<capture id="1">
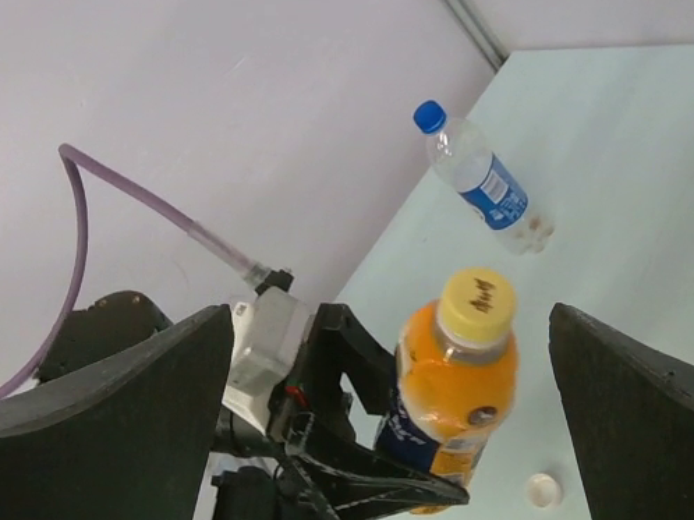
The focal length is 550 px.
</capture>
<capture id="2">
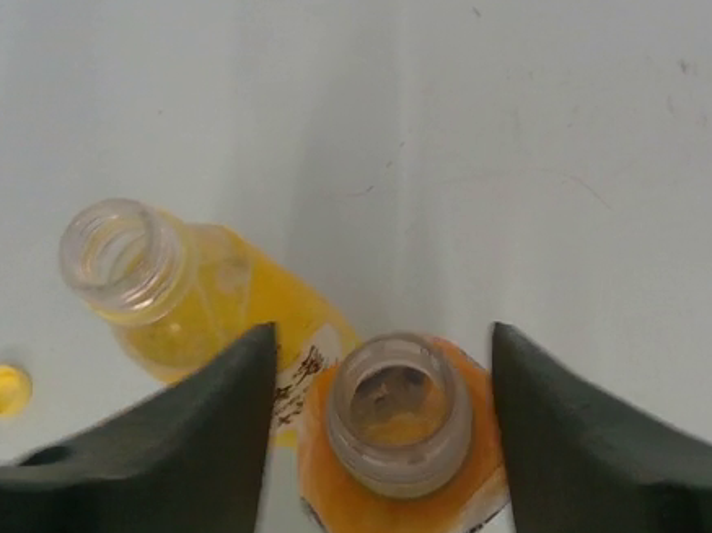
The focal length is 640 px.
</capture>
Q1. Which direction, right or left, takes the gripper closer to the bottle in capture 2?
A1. left

